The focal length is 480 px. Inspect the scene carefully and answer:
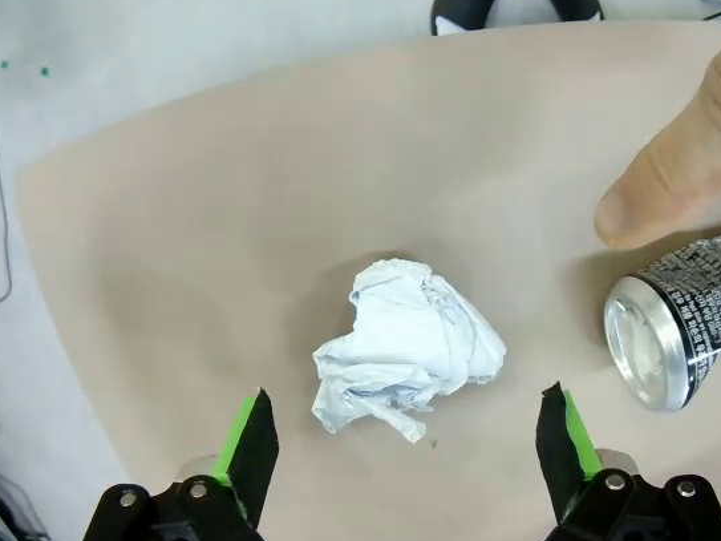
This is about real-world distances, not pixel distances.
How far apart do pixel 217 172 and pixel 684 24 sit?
0.18 metres

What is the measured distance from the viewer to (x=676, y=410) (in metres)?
0.13

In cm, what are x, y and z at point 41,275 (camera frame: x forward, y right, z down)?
(15.1, -11.8, 0.2)

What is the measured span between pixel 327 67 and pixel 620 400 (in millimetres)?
175

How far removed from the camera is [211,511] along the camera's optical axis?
9.0 centimetres

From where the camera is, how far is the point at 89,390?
0.17 metres

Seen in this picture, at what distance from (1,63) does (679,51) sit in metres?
1.32

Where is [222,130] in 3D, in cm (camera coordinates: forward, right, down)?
(14.3, -4.3, -4.4)

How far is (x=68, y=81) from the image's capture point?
906 millimetres

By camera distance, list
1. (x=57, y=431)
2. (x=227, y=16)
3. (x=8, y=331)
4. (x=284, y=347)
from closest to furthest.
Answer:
(x=284, y=347) < (x=227, y=16) < (x=8, y=331) < (x=57, y=431)

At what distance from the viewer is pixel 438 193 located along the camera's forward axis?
0.15 meters

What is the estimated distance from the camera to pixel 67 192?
14.5cm

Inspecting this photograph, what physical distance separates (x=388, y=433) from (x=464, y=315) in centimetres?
6.3

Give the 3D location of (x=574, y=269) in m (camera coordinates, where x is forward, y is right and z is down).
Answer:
(0.163, 0.077, -0.001)

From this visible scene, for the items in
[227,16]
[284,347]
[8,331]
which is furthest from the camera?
[8,331]

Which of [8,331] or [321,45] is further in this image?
[8,331]

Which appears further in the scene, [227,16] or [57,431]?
[57,431]

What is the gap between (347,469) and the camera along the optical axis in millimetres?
181

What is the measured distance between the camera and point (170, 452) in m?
0.17

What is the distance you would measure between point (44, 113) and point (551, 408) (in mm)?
1198

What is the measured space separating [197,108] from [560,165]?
0.12m

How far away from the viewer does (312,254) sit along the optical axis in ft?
0.51

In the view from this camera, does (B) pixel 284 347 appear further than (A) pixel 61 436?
No
